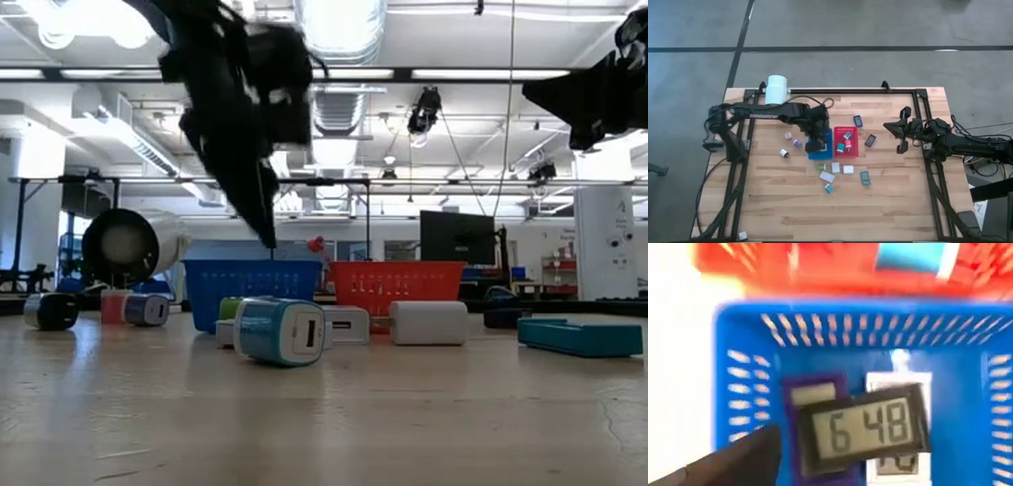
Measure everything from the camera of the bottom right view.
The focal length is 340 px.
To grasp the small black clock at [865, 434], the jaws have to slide left.
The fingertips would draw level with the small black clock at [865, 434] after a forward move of 5.2 centimetres.
